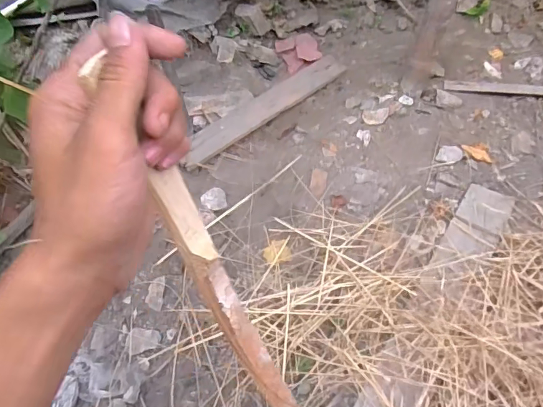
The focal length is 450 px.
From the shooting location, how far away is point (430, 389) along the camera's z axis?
0.79 metres

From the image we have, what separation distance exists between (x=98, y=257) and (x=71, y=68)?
0.305ft

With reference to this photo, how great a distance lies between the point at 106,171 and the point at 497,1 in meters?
1.57

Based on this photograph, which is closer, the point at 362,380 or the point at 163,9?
the point at 362,380

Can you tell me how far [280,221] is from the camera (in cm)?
106.2

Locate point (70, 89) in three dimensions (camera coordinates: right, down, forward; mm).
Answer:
(-97, -55, 217)

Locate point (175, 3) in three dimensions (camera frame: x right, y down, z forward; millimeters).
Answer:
(-284, -590, 1328)

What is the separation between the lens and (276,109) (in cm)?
124.1

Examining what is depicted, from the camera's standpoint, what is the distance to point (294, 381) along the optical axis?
0.84 meters

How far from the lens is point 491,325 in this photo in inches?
32.02

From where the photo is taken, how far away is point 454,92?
4.112 ft

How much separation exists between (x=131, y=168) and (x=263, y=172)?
0.95 metres

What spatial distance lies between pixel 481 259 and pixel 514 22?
2.911ft

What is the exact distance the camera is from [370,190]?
1.11 m

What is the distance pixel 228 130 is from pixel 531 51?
0.93 m

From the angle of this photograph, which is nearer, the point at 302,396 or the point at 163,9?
the point at 302,396

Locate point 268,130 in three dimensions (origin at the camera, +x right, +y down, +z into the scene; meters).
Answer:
(-0.009, -0.198, 1.221)

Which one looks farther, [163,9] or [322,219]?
[163,9]

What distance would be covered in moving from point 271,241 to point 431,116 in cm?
57.3

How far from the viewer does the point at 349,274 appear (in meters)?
0.95

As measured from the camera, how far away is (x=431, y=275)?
0.93 meters

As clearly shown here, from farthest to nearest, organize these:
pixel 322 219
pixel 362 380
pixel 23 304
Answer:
pixel 322 219, pixel 362 380, pixel 23 304

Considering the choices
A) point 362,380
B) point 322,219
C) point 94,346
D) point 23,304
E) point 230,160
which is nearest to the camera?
point 23,304
